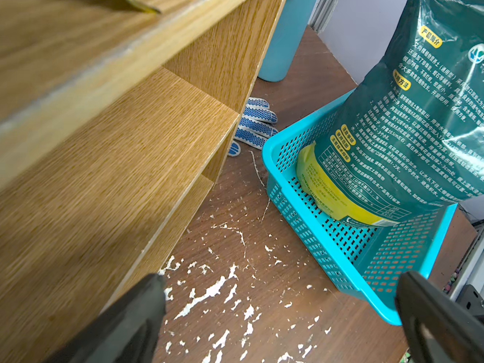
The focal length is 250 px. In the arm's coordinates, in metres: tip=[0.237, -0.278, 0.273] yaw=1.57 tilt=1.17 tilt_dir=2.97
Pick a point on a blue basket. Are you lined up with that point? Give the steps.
Blue basket: at (363, 258)
Where the gripper would land if lowered straight down: (191, 330)
Gap right in the picture ≈ 0.261 m
Gap up in the picture ≈ 0.098 m
Picture right, in the arm's axes = (cos(yaw), sin(yaw)) = (cos(1.57), sin(1.57)) = (0.001, 1.000)
Picture up, in the arm's axes = (-sin(yaw), cos(yaw)) = (-1.000, 0.001)
Move = gap right × picture right + gap up × picture up = 0.261 × (0.001, 1.000) + 0.098 × (-1.000, 0.001) = (-0.098, 0.261) m
New position = tip + move = (0.237, -0.278) + (-0.098, 0.261) = (0.139, -0.017) m
Distance to move = √((-0.098)² + 0.261²) = 0.279 m
Lined up (within 0.02 m)? 0.279 ≥ 0.02, so no
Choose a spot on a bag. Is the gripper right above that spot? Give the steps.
Bag: at (453, 109)
Where the gripper would land if lowered straight down: (191, 330)
Gap right in the picture ≈ 0.213 m
Gap up in the picture ≈ 0.179 m
Picture right, in the arm's axes = (cos(yaw), sin(yaw)) = (cos(1.57), sin(1.57)) = (0.001, 1.000)
Picture up, in the arm's axes = (-sin(yaw), cos(yaw)) = (-1.000, 0.001)
Move = gap right × picture right + gap up × picture up = 0.213 × (0.001, 1.000) + 0.179 × (-1.000, 0.001) = (-0.179, 0.213) m
New position = tip + move = (0.237, -0.278) + (-0.179, 0.213) = (0.058, -0.065) m
Distance to move = √((-0.179)² + 0.213²) = 0.278 m
Lined up (within 0.02 m)? 0.278 ≥ 0.02, so no
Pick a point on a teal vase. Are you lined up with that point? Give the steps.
Teal vase: at (299, 4)
Where the gripper would land if lowered straight down: (191, 330)
Gap right in the picture ≈ 0.072 m
Gap up in the picture ≈ 0.431 m
Picture right, in the arm's axes = (cos(yaw), sin(yaw)) = (cos(1.57), sin(1.57)) = (0.001, 1.000)
Picture up, in the arm's axes = (-sin(yaw), cos(yaw)) = (-1.000, 0.001)
Move = gap right × picture right + gap up × picture up = 0.072 × (0.001, 1.000) + 0.431 × (-1.000, 0.001) = (-0.431, 0.072) m
New position = tip + move = (0.237, -0.278) + (-0.431, 0.072) = (-0.194, -0.206) m
Distance to move = √((-0.431)² + 0.072²) = 0.437 m
Lined up (within 0.02 m)? 0.437 ≥ 0.02, so no
